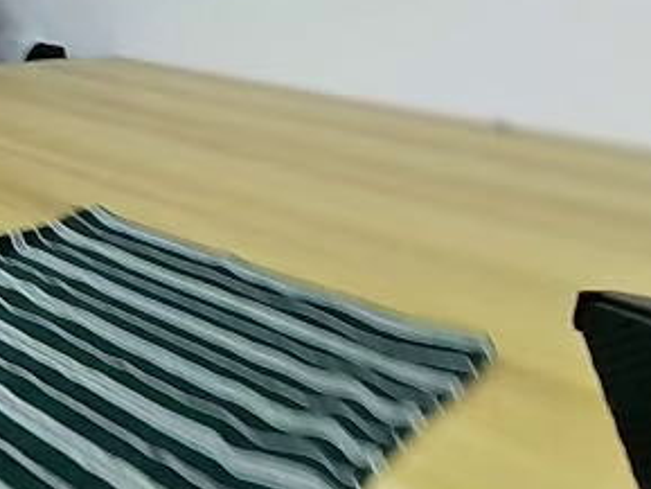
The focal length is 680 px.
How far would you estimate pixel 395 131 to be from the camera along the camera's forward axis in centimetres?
66.2

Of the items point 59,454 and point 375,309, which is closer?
point 59,454

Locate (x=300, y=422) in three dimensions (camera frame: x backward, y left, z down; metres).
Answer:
(-0.265, 0.010, 0.069)

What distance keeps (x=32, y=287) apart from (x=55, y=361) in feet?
0.249

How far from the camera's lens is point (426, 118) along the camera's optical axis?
712 mm

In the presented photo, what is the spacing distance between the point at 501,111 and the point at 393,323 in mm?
504

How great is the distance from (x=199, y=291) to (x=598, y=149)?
0.428 m

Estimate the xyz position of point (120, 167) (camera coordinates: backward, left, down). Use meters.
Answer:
(-0.540, 0.166, -0.062)

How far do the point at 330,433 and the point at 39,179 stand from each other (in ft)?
1.153

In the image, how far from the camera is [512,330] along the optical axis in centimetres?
34.5

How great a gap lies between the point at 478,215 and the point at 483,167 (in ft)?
0.351

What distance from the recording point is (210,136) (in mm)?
638

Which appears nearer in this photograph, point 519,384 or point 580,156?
point 519,384

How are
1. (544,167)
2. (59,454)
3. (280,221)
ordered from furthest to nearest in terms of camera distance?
(544,167) > (280,221) > (59,454)

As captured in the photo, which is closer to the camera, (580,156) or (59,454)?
(59,454)

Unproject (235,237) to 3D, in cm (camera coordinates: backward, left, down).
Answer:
(-42.8, 5.7, -0.4)

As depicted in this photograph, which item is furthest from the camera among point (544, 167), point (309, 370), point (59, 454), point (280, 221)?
point (544, 167)

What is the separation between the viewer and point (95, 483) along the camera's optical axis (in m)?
0.223

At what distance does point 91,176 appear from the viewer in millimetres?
518

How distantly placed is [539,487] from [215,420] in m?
0.118

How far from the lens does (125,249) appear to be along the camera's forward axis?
0.394 meters

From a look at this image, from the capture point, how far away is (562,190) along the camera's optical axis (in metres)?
0.543

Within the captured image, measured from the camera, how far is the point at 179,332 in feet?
1.035
